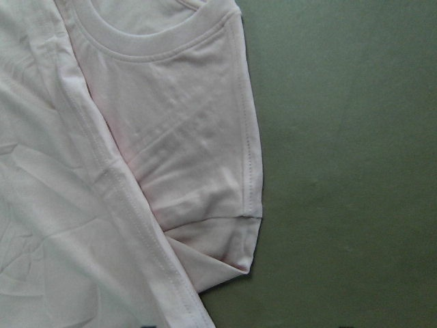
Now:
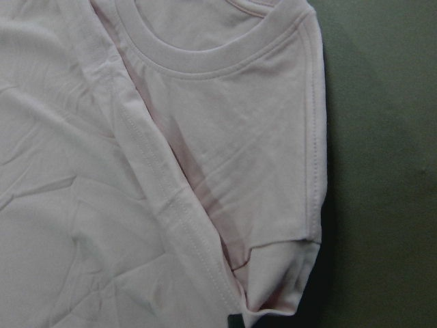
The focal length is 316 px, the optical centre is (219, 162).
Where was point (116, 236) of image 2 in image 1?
[50, 202]
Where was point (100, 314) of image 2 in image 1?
[30, 273]
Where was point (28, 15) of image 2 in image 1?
out of view
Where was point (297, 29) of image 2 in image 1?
[224, 26]
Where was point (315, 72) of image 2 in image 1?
[235, 65]
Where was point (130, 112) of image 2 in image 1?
[71, 87]
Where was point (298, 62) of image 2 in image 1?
[222, 55]
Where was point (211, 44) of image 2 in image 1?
[150, 30]
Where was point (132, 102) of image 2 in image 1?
[73, 77]
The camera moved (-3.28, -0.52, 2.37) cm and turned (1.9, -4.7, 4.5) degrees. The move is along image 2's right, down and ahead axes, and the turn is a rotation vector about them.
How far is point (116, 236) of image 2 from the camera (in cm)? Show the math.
Match in image 1: (50, 202)
Lens distortion: small
Without the rotation = (50, 202) rotated by (-1.9, 4.7, -4.5) degrees = (85, 223)
Shift in x = 85 − 116 = -31 px
Pixels from centre = 85 − 219 = -134 px
Depth = (focal length × move right − pixels from centre × move ahead) / shift = (316 × (-3.28) − (-134) × 2.37) / (-31) = (-1036.48 − (-317.58)) / (-31) = -718.9 / (-31) = 23.2 cm
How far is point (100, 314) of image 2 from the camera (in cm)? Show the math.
Match in image 1: (30, 273)
Lens distortion: small
Without the rotation = (30, 273) rotated by (-1.9, 4.7, -4.5) degrees = (71, 293)
Shift in x = 71 − 100 = -29 px
Pixels from centre = 71 − 219 = -148 px
Depth = (focal length × move right − pixels from centre × move ahead) / shift = (316 × (-3.28) − (-148) × 2.37) / (-29) = (-1036.48 − (-350.76)) / (-29) = -685.72 / (-29) = 23.6 cm
